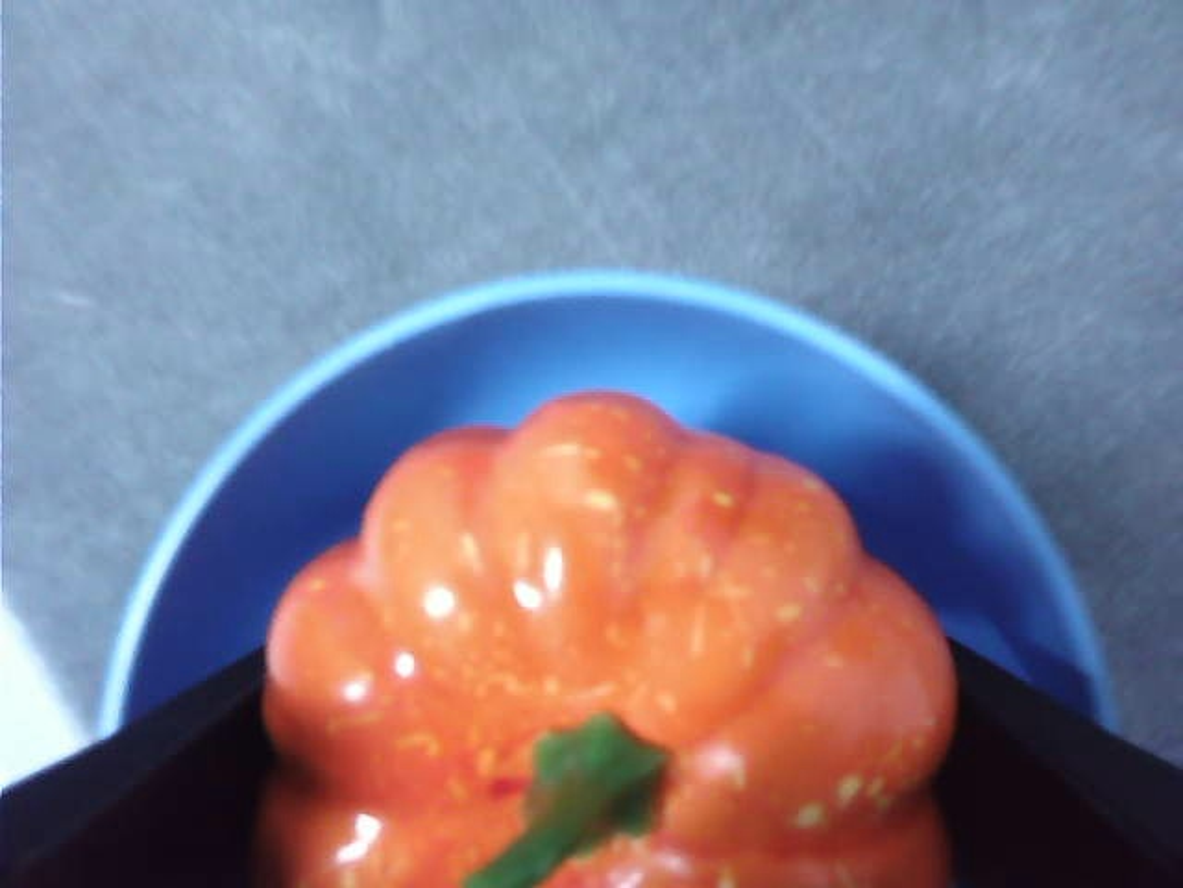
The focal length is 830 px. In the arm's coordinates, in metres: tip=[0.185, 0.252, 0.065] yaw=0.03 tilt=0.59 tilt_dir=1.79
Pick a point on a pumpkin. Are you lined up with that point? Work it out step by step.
Pumpkin: pixel (610, 631)
Where the gripper would land: (612, 641)
Gap right in the picture ≈ 0.004 m
Gap up in the picture ≈ 0.003 m
Picture right, in the arm's axes = (cos(yaw), sin(yaw)) = (cos(0.03), sin(0.03)) = (1.000, 0.030)
Picture up, in the arm's axes = (-sin(yaw), cos(yaw)) = (-0.030, 1.000)
Move = gap right × picture right + gap up × picture up = 0.004 × (1.000, 0.030) + 0.003 × (-0.030, 1.000) = (0.004, 0.003) m
Goal = tip + move = (0.185, 0.252) + (0.004, 0.003) = (0.189, 0.255) m
Length of the move = √(0.004² + 0.003²) = 0.005 m
Lined up (within 0.02 m)? 0.005 < 0.02, so yes
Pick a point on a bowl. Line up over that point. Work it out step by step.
Bowl: pixel (280, 480)
Where the gripper would land: (612, 641)
Gap right in the picture ≈ -0.051 m
Gap up in the picture ≈ 0.024 m
Picture right, in the arm's axes = (cos(yaw), sin(yaw)) = (cos(0.03), sin(0.03)) = (1.000, 0.030)
Picture up, in the arm's axes = (-sin(yaw), cos(yaw)) = (-0.030, 1.000)
Move = gap right × picture right + gap up × picture up = -0.051 × (1.000, 0.030) + 0.024 × (-0.030, 1.000) = (-0.052, 0.022) m
Goal = tip + move = (0.185, 0.252) + (-0.052, 0.022) = (0.133, 0.274) m
Length of the move = √((-0.052)² + 0.022²) = 0.056 m
Lined up before moving (within 0.02 m)? 0.056 ≥ 0.02, so no
